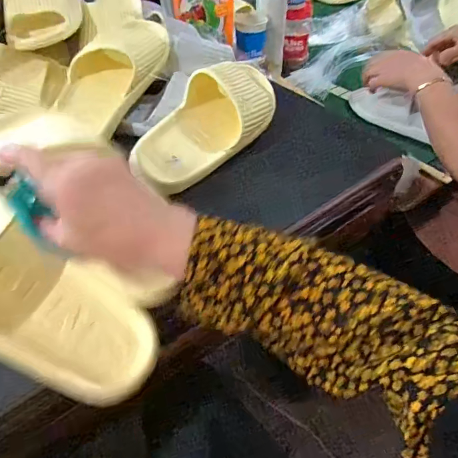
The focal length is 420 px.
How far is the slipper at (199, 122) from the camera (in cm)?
53.7
